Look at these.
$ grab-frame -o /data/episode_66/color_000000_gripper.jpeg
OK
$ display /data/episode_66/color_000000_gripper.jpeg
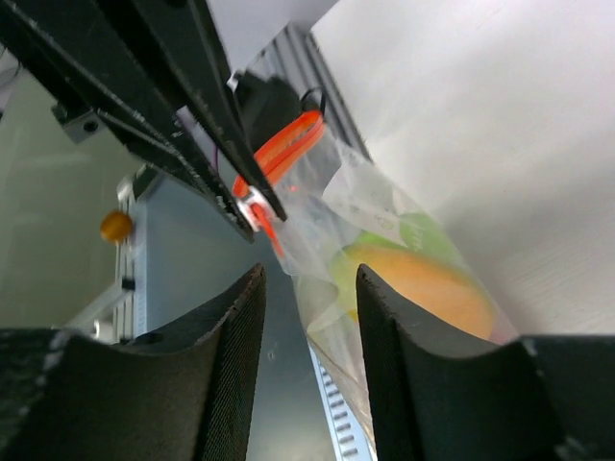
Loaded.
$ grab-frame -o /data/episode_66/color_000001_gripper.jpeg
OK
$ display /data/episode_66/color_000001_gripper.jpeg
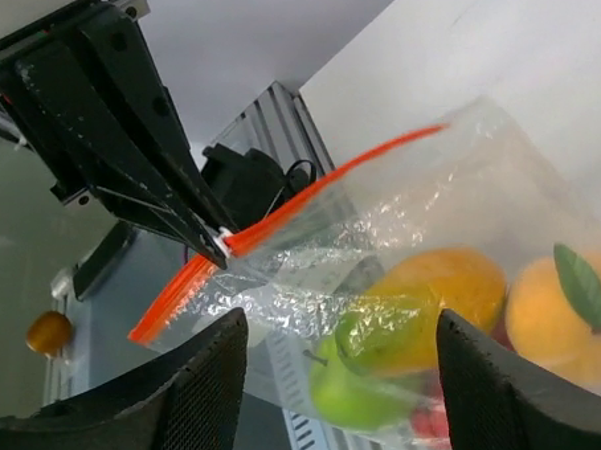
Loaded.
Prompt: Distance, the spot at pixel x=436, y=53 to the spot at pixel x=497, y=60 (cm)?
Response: Taking depth into account, the spot at pixel x=436, y=53 and the spot at pixel x=497, y=60 are 7.9 cm apart.

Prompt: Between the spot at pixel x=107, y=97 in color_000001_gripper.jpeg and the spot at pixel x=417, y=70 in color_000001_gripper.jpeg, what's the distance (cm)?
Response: The actual distance between the spot at pixel x=107, y=97 in color_000001_gripper.jpeg and the spot at pixel x=417, y=70 in color_000001_gripper.jpeg is close to 39.0 cm.

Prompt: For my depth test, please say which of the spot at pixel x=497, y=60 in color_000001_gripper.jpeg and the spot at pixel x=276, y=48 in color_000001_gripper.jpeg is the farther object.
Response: In terms of distance to the camera, between the spot at pixel x=497, y=60 in color_000001_gripper.jpeg and the spot at pixel x=276, y=48 in color_000001_gripper.jpeg the larger belongs to the spot at pixel x=276, y=48 in color_000001_gripper.jpeg.

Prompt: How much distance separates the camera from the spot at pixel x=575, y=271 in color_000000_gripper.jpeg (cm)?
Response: The z-distance from the camera to the spot at pixel x=575, y=271 in color_000000_gripper.jpeg is 28.4 cm.

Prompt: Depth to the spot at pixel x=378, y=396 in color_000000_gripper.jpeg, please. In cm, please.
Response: Looking through the camera, the spot at pixel x=378, y=396 in color_000000_gripper.jpeg is about 10.2 cm away.

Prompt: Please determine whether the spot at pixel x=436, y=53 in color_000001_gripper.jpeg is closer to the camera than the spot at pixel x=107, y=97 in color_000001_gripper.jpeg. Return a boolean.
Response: false

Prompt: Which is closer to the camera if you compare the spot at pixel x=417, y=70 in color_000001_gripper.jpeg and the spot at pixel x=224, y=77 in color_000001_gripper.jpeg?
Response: Comparing the spot at pixel x=417, y=70 in color_000001_gripper.jpeg with the spot at pixel x=224, y=77 in color_000001_gripper.jpeg, the nearer to the camera is the spot at pixel x=417, y=70 in color_000001_gripper.jpeg.

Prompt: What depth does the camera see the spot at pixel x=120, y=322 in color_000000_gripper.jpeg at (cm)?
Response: The depth of the spot at pixel x=120, y=322 in color_000000_gripper.jpeg is 73.1 cm.

